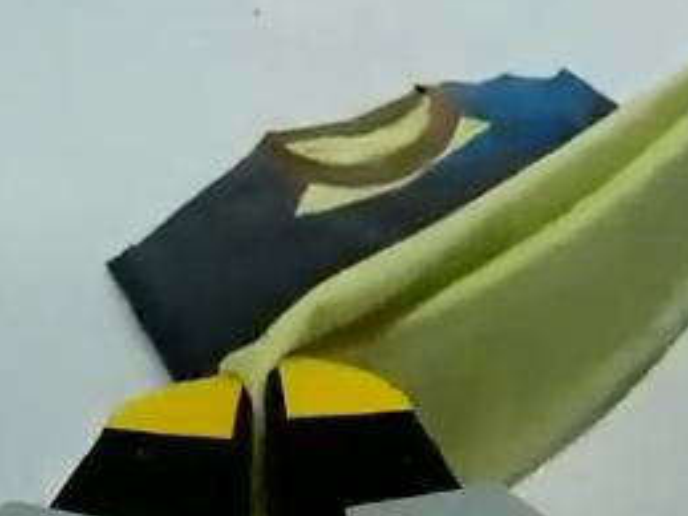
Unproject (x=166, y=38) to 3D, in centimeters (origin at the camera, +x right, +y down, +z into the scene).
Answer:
(-16.1, -19.8, 46.7)

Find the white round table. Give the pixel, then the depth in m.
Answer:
(25, 89), 0.415 m

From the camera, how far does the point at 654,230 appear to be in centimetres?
19.9

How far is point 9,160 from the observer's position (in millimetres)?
345

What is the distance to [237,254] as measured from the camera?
0.917 ft

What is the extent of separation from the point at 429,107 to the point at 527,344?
23.5cm

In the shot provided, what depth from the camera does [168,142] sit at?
35.7 cm

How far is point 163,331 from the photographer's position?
242 millimetres

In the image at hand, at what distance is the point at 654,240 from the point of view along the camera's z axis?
0.201 metres

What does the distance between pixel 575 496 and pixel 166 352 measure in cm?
18.1

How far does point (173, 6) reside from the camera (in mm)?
516

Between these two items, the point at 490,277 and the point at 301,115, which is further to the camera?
the point at 301,115

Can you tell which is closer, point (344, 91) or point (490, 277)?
point (490, 277)

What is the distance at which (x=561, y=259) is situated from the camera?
16.5cm

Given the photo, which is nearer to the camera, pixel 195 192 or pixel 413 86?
pixel 195 192

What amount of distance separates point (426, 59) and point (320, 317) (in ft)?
1.121

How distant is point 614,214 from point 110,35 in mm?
480

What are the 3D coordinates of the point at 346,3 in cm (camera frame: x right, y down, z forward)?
(0.8, -23.8, 49.8)
